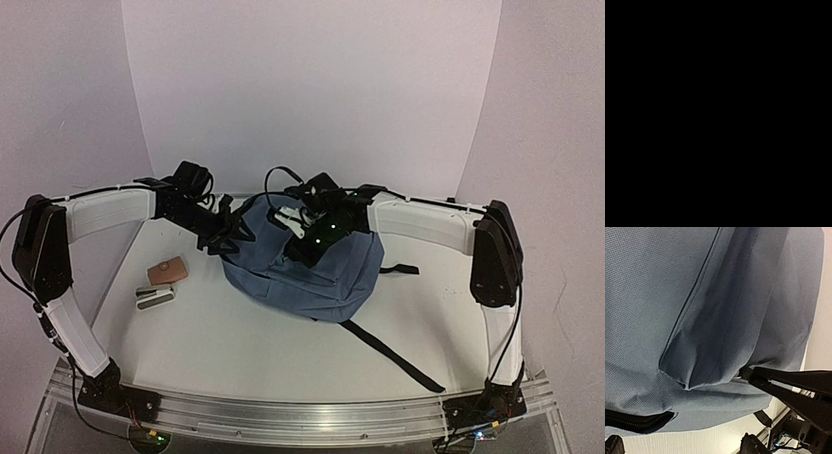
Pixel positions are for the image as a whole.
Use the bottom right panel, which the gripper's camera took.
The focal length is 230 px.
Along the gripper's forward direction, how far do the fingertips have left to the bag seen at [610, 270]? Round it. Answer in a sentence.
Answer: The axial distance from the jaws to the bag seen at [610, 270] is 6 cm.
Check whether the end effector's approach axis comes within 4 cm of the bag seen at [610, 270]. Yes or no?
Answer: No
